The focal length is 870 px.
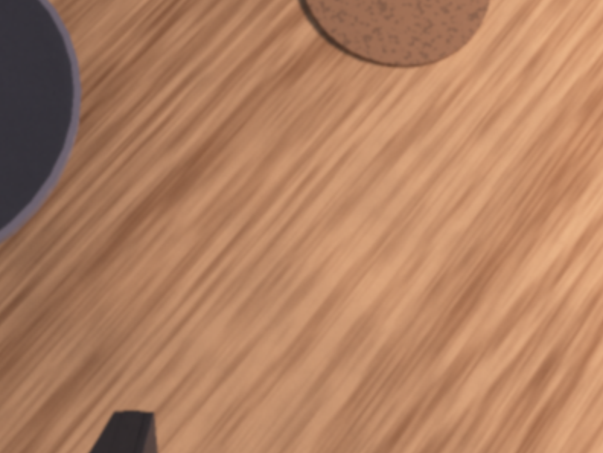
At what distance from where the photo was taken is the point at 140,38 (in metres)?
0.433

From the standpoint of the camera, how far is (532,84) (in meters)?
0.444

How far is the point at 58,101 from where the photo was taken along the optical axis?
15.57 inches

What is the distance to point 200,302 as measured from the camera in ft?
1.318

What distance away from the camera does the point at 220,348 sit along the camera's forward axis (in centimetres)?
39.7

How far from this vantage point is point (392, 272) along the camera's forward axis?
0.413m

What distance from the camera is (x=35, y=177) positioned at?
1.284 ft

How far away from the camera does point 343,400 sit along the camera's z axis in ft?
1.298

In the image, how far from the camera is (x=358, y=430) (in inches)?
15.47
